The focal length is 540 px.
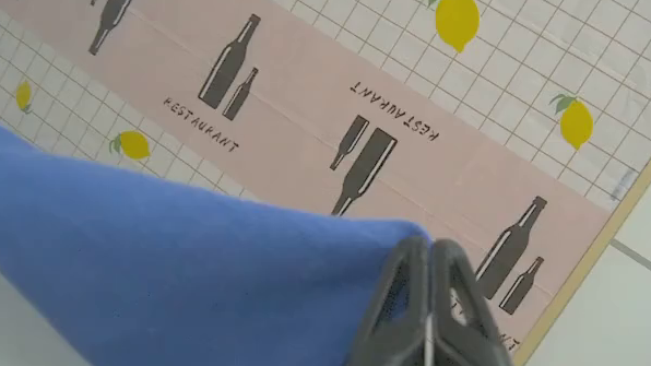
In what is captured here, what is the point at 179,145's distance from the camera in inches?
41.40

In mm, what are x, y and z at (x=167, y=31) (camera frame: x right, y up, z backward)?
(-290, 285, -1080)

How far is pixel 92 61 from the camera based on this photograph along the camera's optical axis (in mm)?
1133

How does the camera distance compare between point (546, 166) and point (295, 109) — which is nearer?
point (546, 166)

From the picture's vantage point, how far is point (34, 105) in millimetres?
1178

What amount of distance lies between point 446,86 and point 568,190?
10.65 inches

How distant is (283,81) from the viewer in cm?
98.5

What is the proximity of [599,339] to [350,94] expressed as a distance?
24.41 inches

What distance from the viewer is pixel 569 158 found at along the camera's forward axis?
2.737ft

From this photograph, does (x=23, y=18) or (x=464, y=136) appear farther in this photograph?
(x=23, y=18)

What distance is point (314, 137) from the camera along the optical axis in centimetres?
95.4

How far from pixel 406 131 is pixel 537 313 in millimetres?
361

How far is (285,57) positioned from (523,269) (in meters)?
0.56

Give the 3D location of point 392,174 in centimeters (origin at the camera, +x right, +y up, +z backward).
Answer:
(11.4, 1.4, -89.7)

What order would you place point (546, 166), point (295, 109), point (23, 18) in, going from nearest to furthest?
1. point (546, 166)
2. point (295, 109)
3. point (23, 18)

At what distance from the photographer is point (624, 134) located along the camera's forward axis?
80.5 cm

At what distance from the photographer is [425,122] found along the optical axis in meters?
0.92

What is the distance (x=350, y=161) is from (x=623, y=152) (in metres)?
0.45

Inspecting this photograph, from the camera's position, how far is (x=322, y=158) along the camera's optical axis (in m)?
0.94

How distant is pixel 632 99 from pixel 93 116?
985 mm

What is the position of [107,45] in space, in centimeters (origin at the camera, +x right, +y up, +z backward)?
(-41.3, 26.5, -112.3)

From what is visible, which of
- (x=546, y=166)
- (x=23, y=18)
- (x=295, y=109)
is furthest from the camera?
(x=23, y=18)

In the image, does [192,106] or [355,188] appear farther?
[192,106]
